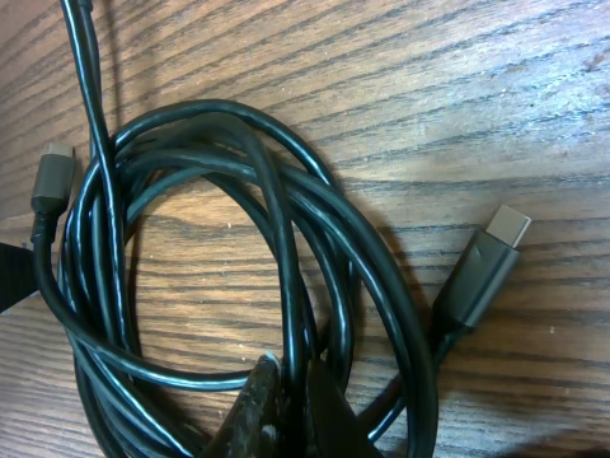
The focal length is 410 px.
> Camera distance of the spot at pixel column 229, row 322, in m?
0.131 m.
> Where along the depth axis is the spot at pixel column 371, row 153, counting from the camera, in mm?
110 mm from the camera.
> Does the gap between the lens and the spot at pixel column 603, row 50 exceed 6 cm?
yes
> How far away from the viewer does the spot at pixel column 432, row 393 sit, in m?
The camera is 0.096 m from the spot at pixel column 432, row 393.
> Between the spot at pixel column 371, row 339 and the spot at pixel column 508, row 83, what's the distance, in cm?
It's about 7.2 cm.
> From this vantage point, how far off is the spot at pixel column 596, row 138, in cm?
Around 9.0 cm.
